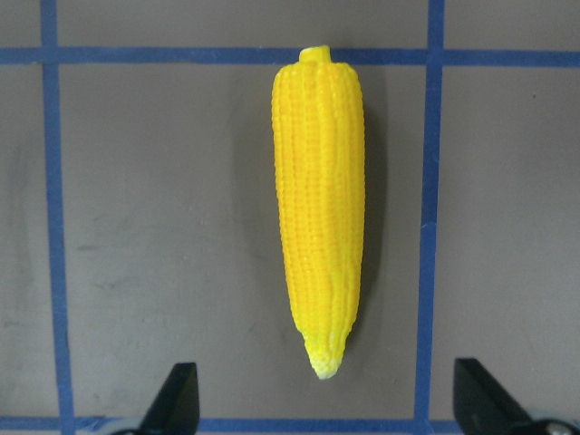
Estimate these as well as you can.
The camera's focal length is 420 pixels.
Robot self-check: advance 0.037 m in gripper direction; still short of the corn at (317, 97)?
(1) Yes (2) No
(1)
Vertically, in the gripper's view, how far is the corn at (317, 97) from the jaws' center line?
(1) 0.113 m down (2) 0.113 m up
(2)
